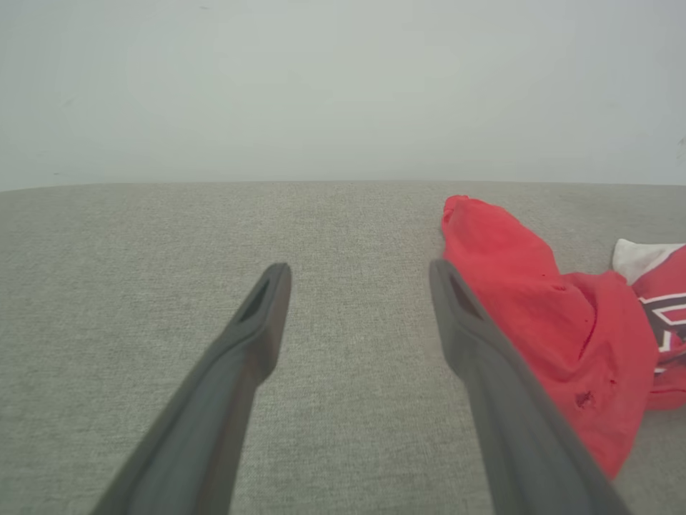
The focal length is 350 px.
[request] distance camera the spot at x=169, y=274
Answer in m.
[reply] I'd estimate 0.267 m.
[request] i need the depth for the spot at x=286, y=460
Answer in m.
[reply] 0.168 m or so.
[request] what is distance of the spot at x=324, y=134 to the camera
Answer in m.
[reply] Depth: 0.555 m.
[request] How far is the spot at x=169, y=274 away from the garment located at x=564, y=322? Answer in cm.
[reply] About 25.8 cm.
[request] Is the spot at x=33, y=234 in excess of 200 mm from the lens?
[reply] Yes.
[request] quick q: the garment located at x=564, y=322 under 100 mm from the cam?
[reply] No.
